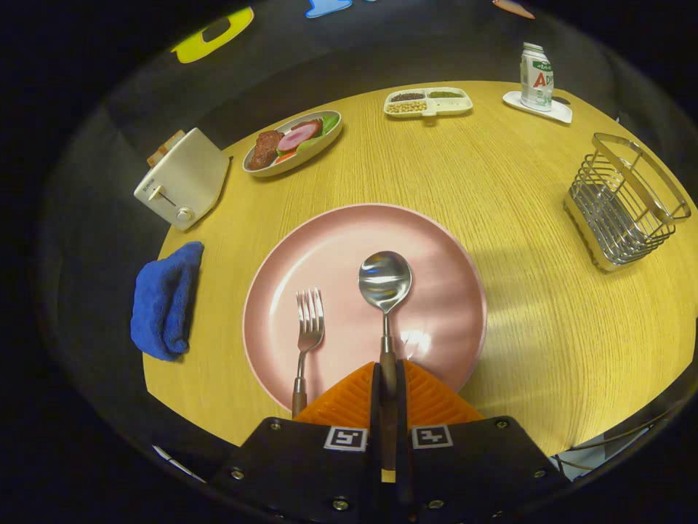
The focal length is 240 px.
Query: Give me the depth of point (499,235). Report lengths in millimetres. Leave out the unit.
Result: 171
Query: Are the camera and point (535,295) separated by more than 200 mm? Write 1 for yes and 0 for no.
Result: 0
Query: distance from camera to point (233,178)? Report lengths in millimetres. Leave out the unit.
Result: 426
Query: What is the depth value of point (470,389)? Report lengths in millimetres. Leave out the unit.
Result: 125
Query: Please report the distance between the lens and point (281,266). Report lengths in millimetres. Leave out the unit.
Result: 217
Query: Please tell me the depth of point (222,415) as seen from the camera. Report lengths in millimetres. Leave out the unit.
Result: 186
